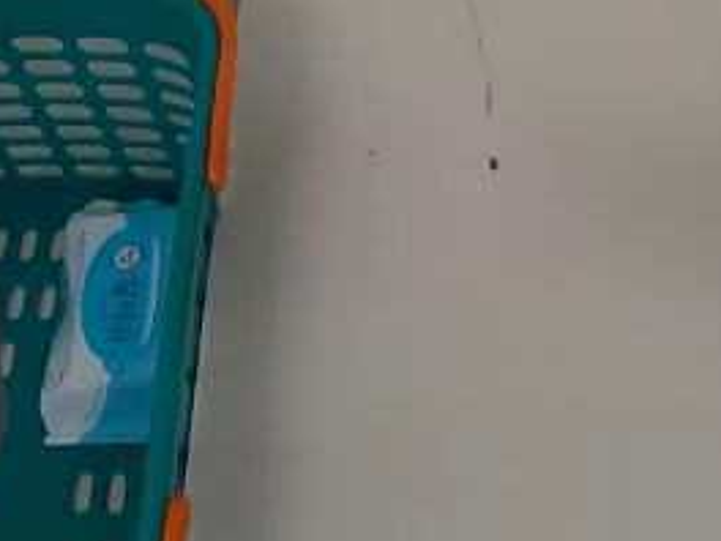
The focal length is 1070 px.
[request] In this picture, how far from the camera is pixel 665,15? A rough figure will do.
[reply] 0.52 metres or so.
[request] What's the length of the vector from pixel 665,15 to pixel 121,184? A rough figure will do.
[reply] Around 0.33 metres.
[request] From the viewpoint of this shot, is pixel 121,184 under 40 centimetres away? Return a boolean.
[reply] False
